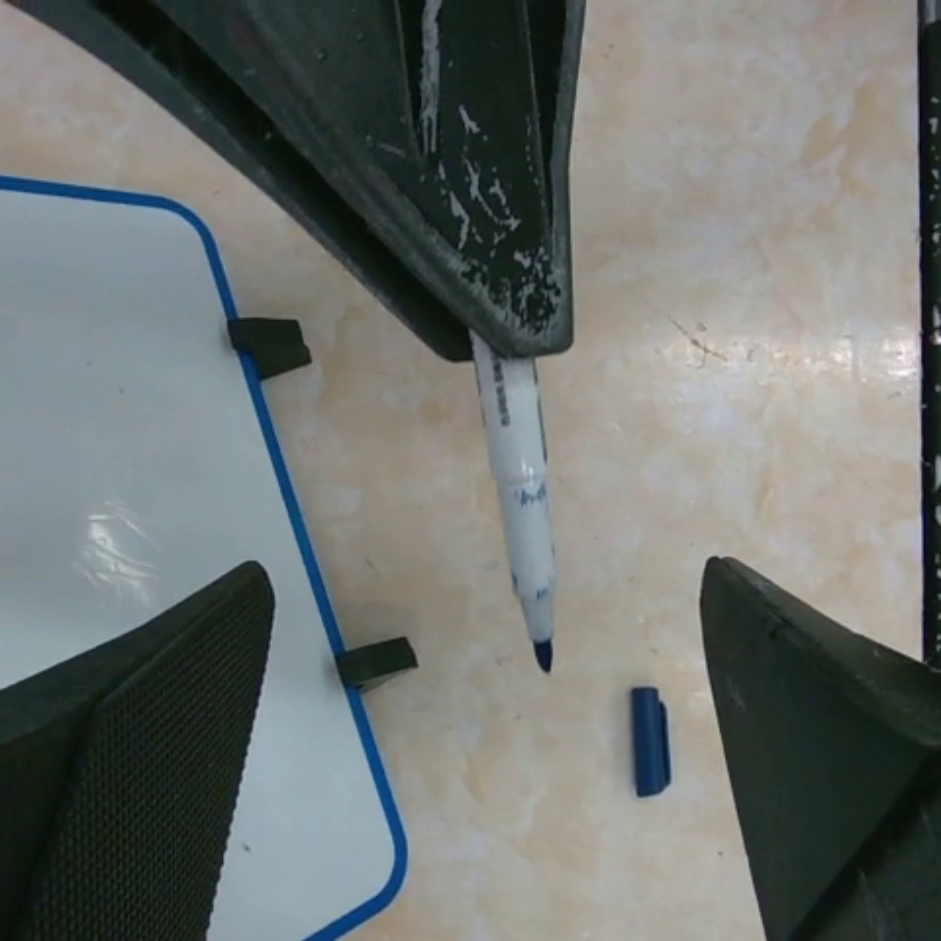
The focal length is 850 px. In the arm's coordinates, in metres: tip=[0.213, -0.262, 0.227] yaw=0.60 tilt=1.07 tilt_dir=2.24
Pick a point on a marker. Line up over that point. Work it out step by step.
Marker: at (510, 396)
Going straight down, the gripper lands at: (551, 613)
Offset right in the picture: about 0.006 m, ignoring height (the point only appears left of the landing spot because of the viewpoint)
Offset up in the picture: about 0.028 m
Picture right, in the arm's axes = (cos(yaw), sin(yaw)) = (cos(0.60), sin(0.60)) = (0.825, 0.565)
Picture up, in the arm's axes = (-sin(yaw), cos(yaw)) = (-0.565, 0.825)
Move = offset right * picture right + offset up * picture up = 0.006 * (0.825, 0.565) + 0.028 * (-0.565, 0.825) = (-0.011, 0.026) m
Target = tip + move = (0.213, -0.262) + (-0.011, 0.026) = (0.202, -0.236) m
Distance to move = sqrt((-0.011)^2 + 0.026^2) = 0.028 m
Lined up to begin with (within 0.02 m)? 0.028 >= 0.02, so no
